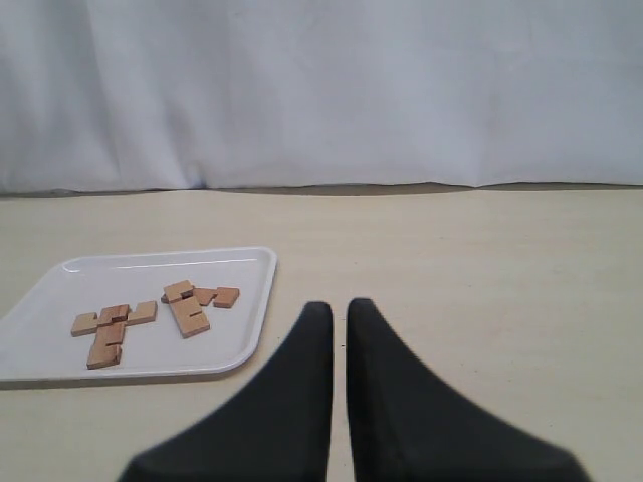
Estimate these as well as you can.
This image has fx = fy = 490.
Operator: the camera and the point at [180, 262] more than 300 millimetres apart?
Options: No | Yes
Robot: Yes
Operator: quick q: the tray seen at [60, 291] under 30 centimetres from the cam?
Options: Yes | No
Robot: No
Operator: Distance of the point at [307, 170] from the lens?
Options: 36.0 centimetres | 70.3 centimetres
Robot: 70.3 centimetres
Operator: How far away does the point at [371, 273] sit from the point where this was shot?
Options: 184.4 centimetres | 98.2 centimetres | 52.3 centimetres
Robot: 52.3 centimetres
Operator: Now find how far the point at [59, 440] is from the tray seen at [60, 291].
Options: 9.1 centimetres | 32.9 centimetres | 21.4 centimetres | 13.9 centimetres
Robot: 21.4 centimetres
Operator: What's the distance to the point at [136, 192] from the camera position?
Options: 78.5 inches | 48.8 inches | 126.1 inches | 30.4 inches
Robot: 30.4 inches
